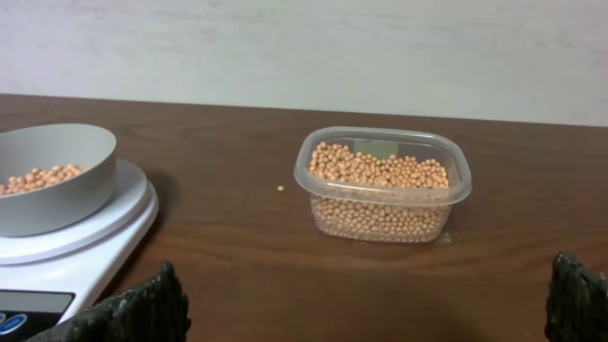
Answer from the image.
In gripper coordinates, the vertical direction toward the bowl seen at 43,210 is down.
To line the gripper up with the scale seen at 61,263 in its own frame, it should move 230mm left and 110mm down.
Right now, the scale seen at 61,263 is 296mm from the gripper tips.
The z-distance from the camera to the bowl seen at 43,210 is 262mm.
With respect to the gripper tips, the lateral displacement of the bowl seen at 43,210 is 228mm left.
